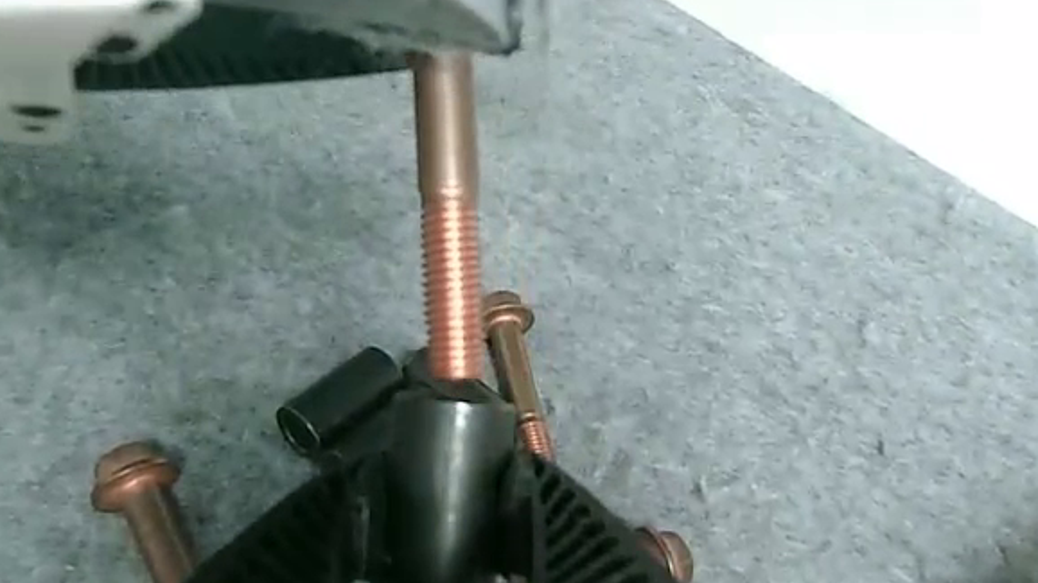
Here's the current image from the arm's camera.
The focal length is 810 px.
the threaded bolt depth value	4.8 inches
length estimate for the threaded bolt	1.9 inches
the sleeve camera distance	4.6 inches
